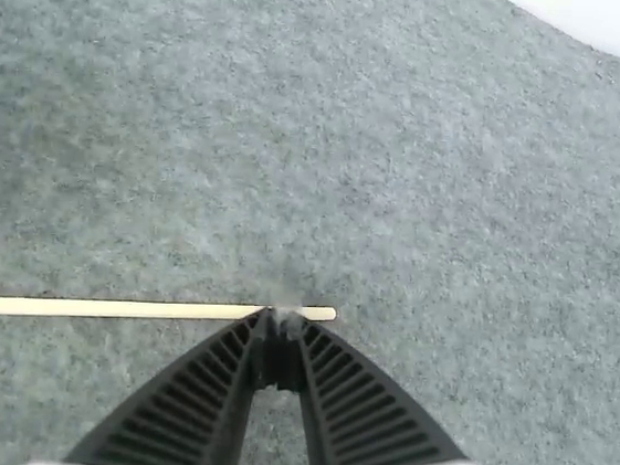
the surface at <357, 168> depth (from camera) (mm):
253
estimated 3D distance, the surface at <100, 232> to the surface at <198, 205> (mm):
40
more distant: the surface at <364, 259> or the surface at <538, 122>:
surface at <538, 122>
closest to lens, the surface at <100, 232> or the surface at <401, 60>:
surface at <100, 232>
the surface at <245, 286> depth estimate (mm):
201
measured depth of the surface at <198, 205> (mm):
207
